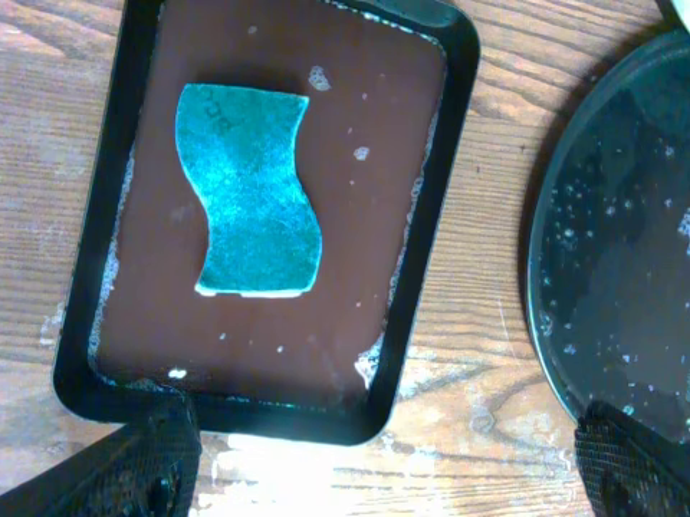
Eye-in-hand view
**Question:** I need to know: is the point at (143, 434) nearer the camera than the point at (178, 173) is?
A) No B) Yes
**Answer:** B

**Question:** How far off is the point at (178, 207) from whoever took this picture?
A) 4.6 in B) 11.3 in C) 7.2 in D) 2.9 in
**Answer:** B

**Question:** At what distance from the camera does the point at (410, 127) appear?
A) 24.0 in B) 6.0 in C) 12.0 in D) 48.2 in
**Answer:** C

